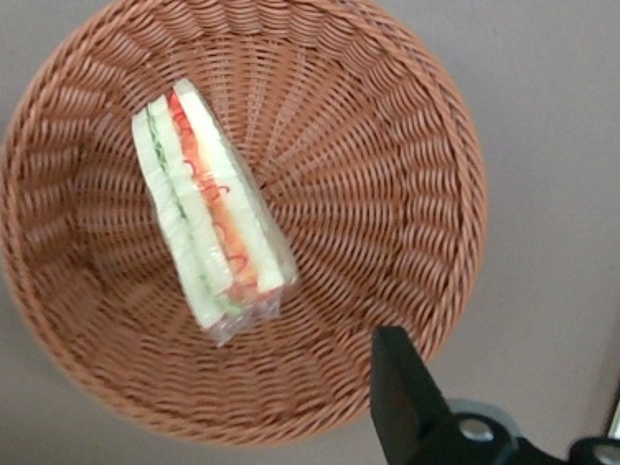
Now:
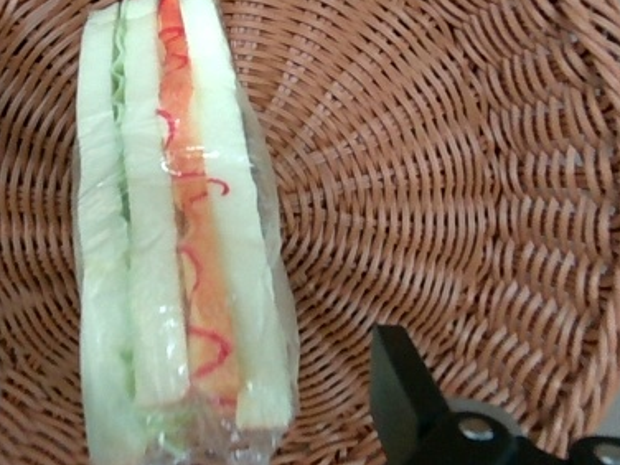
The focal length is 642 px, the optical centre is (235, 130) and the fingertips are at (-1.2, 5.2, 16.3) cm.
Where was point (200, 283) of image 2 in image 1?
[227, 235]
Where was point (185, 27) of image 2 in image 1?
[185, 111]
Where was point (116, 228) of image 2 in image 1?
[180, 223]
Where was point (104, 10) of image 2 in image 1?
[139, 114]
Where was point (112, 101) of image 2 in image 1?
[159, 162]
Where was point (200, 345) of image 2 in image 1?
[234, 262]
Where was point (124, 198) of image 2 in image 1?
[180, 208]
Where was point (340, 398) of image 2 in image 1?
[343, 296]
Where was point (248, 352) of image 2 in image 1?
[255, 257]
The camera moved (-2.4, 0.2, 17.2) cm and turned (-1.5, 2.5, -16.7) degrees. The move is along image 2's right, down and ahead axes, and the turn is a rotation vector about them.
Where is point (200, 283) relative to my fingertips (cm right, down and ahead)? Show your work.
Same point in image 1: (227, 235)
Lens distortion: small
Corrected for the turn = (227, 235) rotated by (1.5, -2.5, 16.7) degrees = (172, 208)
Shift in y = 208 − 283 = -75 px
Pixels from centre = 208 − 130 = 78 px
Depth = (focal length × move down − pixels from centre × move ahead) / shift = (642 × 0.2 − 78 × 17.2) / (-75) = (128.4 − 1341.6) / (-75) = -1213.2 / (-75) = 16.2 cm
Right of the camera = (x − centre x) × depth / focal length = (200 − 235) × 16.2 / 642 = -0.9 cm
Down from the camera = (y − centre y) × depth / focal length = (283 − 130) × 16.2 / 642 = 3.9 cm
Offset = (right, down, depth) − fingertips = (-0.9, 3.9, 16.2) − (-1.2, 5.2, 16.3) = (0.3, -1.3, -0.1) cm
Would the fingertips close on that exact spot? maybe
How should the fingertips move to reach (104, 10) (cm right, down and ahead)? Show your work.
Same point in image 1: (139, 114)
Lens distortion: small
Corrected for the turn = (139, 114) rotated by (1.5, -2.5, 16.7) degrees = (122, 66)
Shift in y = 66 − 10 = 56 px
Pixels from centre = 66 − 130 = -64 px
Depth = (focal length × move down − pixels from centre × move ahead) / shift = (642 × 0.2 − (-64) × 17.2) / 56 = (128.4 − (-1100.8)) / 56 = 1229.2 / 56 = 21.9 cm
Right of the camera = (x − centre x) × depth / focal length = (104 − 235) × 21.9 / 642 = -4.5 cm
Down from the camera = (y − centre y) × depth / focal length = (10 − 130) × 21.9 / 642 = -4.1 cm
Offset = (right, down, depth) − fingertips = (-4.5, -4.1, 21.9) − (-1.2, 5.2, 16.3) = (-3.3, -9.3, 5.6) cm
Would the fingertips close on that exact spot? no
